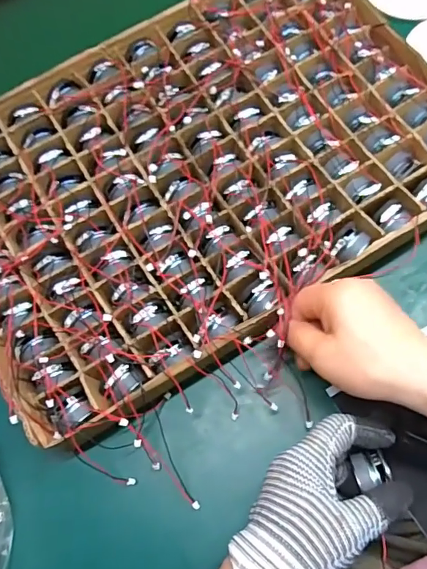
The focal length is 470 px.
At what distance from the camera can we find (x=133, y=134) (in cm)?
41.3

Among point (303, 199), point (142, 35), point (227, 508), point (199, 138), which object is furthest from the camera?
point (142, 35)

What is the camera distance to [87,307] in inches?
14.27

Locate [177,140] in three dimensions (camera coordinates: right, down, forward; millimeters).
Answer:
(-28, -116, 408)

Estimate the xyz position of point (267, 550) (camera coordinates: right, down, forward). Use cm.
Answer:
(3.1, 15.2, 25.1)

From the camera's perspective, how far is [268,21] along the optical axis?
0.442m

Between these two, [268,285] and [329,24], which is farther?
[329,24]

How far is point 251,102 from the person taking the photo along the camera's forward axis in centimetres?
41.8

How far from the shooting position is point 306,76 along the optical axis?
421mm

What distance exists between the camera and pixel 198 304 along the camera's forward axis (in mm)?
348

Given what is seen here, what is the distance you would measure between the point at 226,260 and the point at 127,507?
19.9 cm

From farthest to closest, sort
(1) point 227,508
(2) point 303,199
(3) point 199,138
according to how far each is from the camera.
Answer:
(3) point 199,138
(2) point 303,199
(1) point 227,508

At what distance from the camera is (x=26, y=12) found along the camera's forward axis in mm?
633

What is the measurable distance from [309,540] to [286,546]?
0.013 metres

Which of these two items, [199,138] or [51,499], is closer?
[51,499]

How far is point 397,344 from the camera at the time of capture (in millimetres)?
272

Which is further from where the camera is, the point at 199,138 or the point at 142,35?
the point at 142,35

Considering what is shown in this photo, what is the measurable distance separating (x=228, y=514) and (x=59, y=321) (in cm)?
19.3

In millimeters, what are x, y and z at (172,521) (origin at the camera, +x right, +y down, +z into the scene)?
(-29, 176, 333)

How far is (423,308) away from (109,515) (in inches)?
11.59

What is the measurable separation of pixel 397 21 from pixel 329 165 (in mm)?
205

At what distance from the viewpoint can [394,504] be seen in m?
0.258

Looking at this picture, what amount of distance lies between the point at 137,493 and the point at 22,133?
1.027 feet
